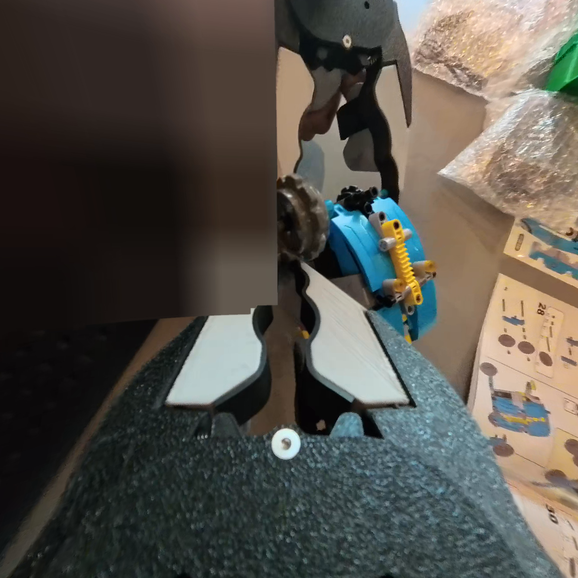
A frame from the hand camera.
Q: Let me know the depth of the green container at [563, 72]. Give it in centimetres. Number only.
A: 26.0
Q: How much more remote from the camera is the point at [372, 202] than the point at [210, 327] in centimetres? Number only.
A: 7.3
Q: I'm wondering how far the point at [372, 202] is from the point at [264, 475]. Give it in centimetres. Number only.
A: 15.9
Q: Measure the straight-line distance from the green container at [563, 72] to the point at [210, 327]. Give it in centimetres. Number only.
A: 44.1
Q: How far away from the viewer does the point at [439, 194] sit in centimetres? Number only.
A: 27.5
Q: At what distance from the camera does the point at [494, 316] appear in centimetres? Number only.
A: 24.7
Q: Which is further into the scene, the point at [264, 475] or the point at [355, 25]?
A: point at [355, 25]
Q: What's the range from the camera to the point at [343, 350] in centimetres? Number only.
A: 7.8
